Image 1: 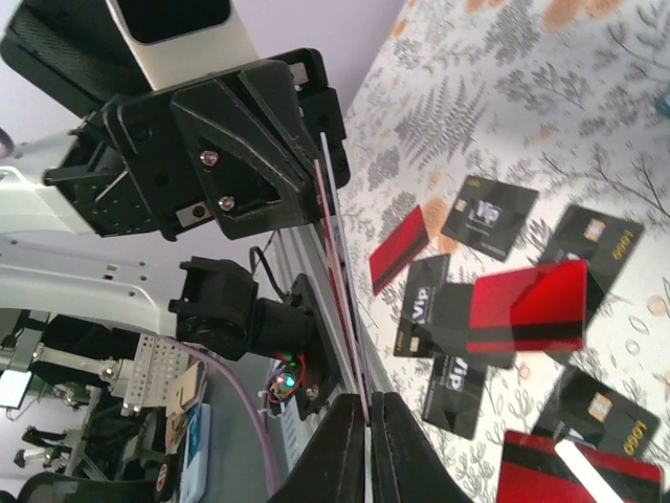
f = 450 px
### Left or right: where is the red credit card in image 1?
right

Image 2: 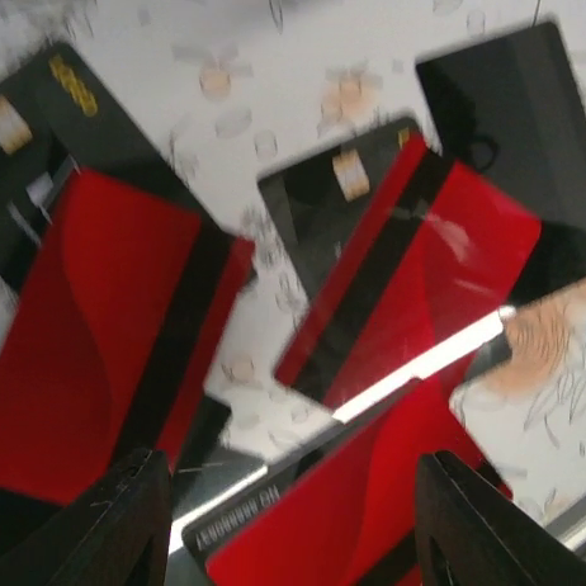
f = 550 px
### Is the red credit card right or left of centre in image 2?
left

